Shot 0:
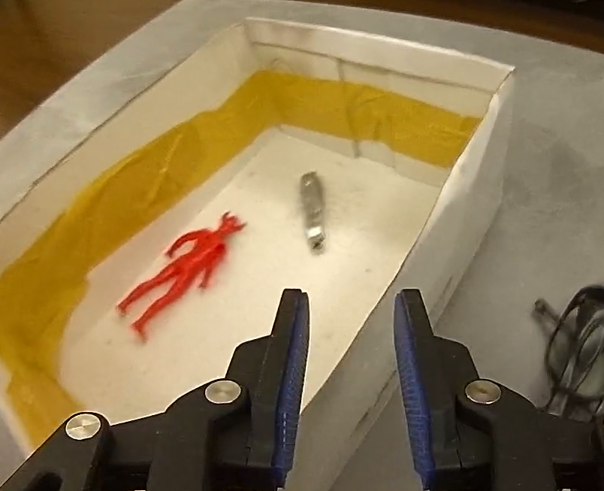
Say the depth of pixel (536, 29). ~125.7 centimeters
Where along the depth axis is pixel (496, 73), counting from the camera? ~23.6 centimeters
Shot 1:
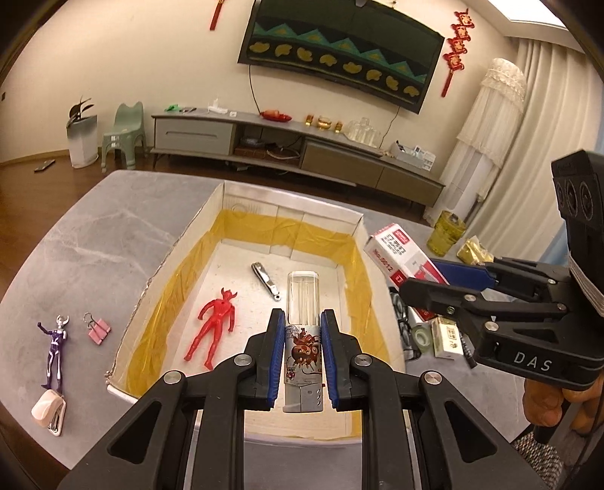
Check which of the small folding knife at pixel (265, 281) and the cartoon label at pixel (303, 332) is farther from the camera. the small folding knife
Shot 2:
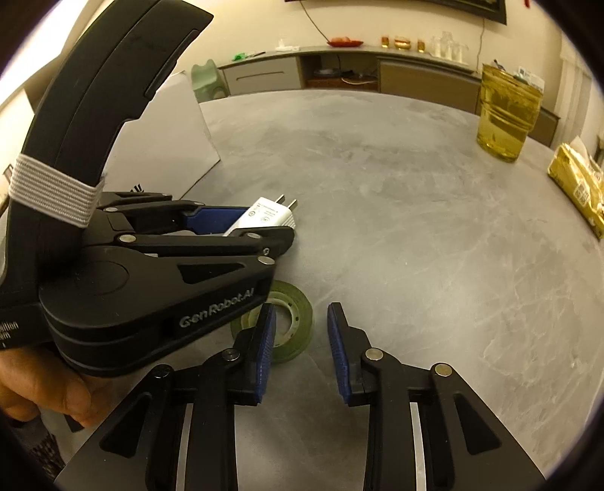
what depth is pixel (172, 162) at ~19.9 centimeters
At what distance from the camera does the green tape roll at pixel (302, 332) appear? ~12.1 centimeters
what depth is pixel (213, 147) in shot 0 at ~38.1 centimeters
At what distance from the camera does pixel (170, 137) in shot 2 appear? ~18.4 centimeters
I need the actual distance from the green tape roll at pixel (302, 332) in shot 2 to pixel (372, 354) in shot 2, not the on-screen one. ~5.2 centimeters
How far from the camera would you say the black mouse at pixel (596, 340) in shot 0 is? ~22.4 centimeters
